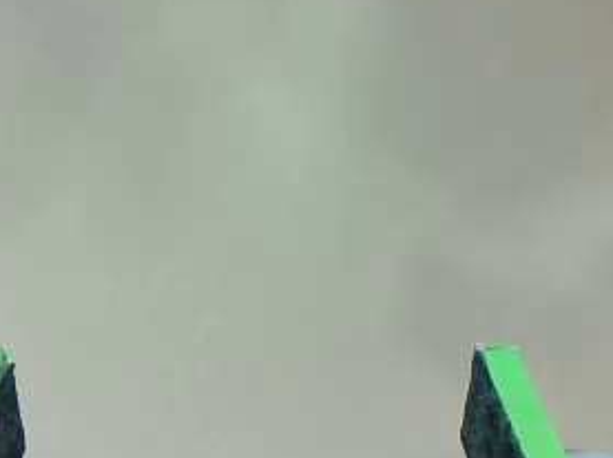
i need the depth for the point at column 153, row 434
Answer:
~38.7 centimetres
So how far away from us is the point at column 569, row 229 in this picture?
Answer:
~40.8 centimetres
Please report the distance between the lens and the point at column 162, row 355.
Answer:
~39.1 centimetres
In this photo, does the point at column 401, row 220 lie less than 30 centimetres from the point the shot was taken from?
Answer:
nope
